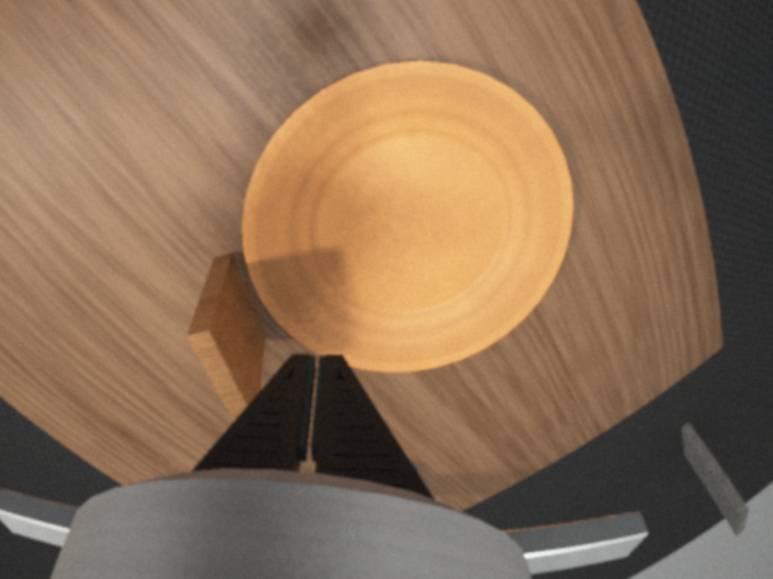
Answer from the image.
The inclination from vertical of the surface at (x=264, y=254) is 74°.
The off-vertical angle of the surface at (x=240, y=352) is 0°.
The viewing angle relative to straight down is 32°.
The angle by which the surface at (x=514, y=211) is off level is 18°.
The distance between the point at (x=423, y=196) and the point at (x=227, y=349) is 16.6 cm.
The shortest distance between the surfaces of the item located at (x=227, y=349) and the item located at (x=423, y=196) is 1.1 cm.
